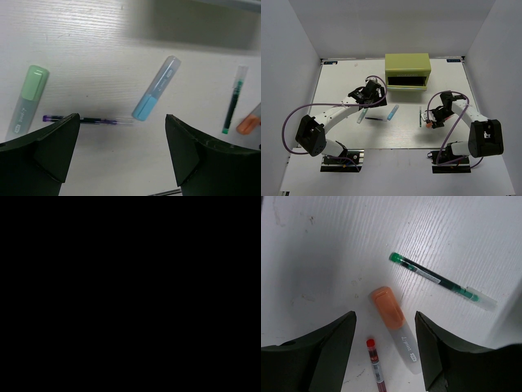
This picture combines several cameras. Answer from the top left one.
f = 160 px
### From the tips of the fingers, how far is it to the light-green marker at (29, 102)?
approximately 14.3 centimeters

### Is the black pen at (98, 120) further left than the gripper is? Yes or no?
yes

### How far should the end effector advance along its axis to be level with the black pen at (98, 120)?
approximately 5.5 centimeters

